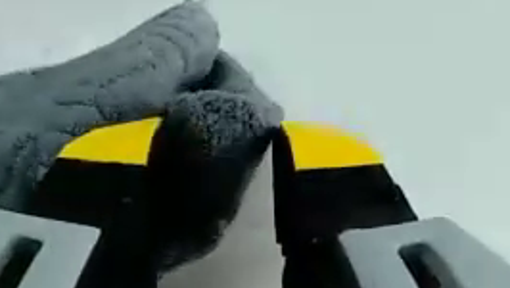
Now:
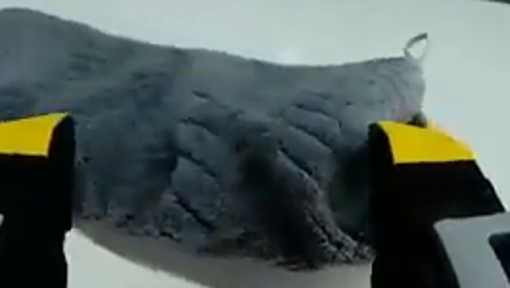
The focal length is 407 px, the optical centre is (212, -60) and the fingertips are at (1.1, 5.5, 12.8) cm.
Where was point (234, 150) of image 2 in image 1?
[7, 179]
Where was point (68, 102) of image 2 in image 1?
out of view
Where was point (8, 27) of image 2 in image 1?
out of view
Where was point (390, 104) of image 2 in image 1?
[166, 63]
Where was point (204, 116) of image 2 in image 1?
out of view
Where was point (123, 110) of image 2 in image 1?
out of view
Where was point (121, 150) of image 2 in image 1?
out of view
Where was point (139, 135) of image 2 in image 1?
out of view
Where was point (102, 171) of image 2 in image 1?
out of view
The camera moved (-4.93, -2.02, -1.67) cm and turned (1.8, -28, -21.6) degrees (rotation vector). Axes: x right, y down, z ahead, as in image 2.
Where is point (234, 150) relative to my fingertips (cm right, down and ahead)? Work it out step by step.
Same point in image 1: (7, 179)
Lens distortion: too large to triangulate
Depth ≈ 15.1 cm
Right of the camera ≈ 0.9 cm
Down from the camera ≈ 8.6 cm
From the fingertips = (right, down, depth) - fingertips = (0.9, 8.6, 15.1) - (1.1, 5.5, 12.8) = (-0.2, 3.1, 2.3) cm
Between the fingers? no
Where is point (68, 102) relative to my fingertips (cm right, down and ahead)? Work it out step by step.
Same point in image 1: out of view, so can't triangulate
Depth ≈ 19.9 cm
Right of the camera ≈ -7.9 cm
Down from the camera ≈ 8.8 cm
From the fingertips = (right, down, depth) - fingertips = (-7.9, 8.8, 19.9) - (1.1, 5.5, 12.8) = (-9.0, 3.3, 7.1) cm
Between the fingers? no
